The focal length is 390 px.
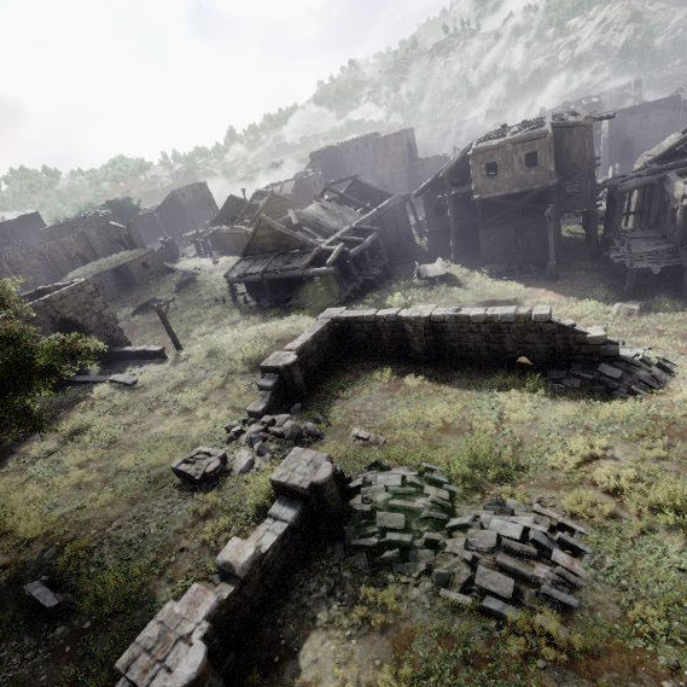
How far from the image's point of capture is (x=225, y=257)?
45874 millimetres

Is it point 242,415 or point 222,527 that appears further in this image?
point 242,415

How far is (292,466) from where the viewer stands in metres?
10.7

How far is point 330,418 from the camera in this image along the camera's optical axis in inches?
601

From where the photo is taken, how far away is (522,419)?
1345 cm

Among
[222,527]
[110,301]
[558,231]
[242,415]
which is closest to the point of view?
[222,527]

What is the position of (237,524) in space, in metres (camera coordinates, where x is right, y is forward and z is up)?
(-3.17, 11.47, -5.38)

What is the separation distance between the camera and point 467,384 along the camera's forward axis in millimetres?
16110

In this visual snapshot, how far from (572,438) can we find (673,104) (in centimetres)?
6662

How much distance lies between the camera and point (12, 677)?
28.0 feet

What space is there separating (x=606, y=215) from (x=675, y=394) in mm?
21491

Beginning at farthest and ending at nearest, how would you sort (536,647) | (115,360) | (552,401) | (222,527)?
(115,360)
(552,401)
(222,527)
(536,647)

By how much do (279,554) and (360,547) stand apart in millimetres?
2025

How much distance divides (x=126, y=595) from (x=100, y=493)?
4.87 meters

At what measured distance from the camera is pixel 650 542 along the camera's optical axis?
27.0 feet

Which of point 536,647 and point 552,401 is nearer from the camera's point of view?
point 536,647

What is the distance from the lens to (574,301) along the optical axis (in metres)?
21.8

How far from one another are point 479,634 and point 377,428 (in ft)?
24.6

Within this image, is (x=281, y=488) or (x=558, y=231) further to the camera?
(x=558, y=231)

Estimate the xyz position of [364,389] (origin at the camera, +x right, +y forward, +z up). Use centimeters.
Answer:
(89, 1706, -202)

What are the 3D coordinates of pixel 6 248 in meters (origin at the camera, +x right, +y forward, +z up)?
(-55.36, 63.10, 15.67)

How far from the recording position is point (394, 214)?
37.3 m

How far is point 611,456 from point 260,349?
17137mm
